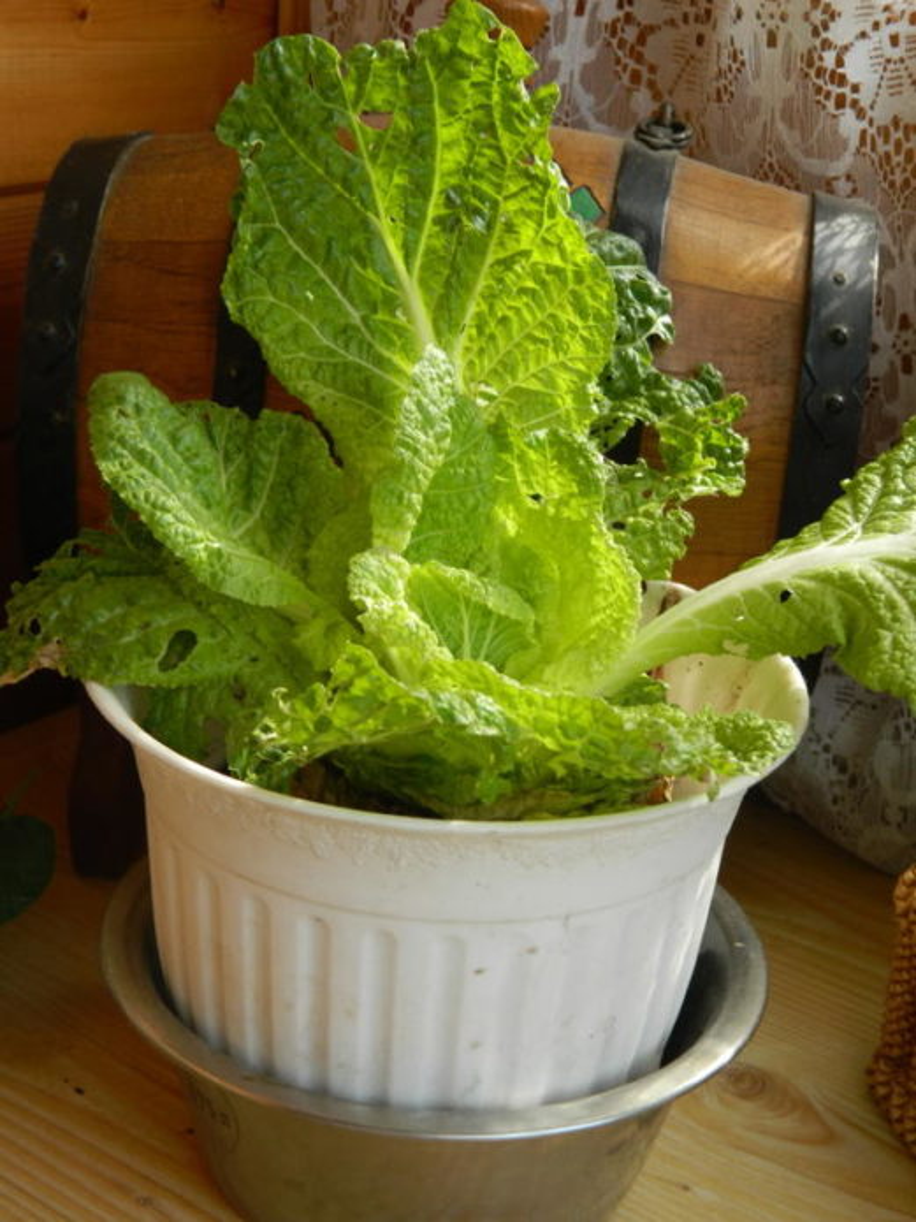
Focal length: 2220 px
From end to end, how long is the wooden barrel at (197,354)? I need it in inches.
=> Around 13.5 inches.
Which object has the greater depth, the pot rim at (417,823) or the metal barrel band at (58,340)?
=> The metal barrel band.
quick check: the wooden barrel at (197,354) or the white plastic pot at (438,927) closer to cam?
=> The white plastic pot.
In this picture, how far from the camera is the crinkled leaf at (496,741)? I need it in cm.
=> Around 65.3 centimeters.
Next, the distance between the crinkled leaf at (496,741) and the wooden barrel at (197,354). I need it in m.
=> Around 0.314 meters.
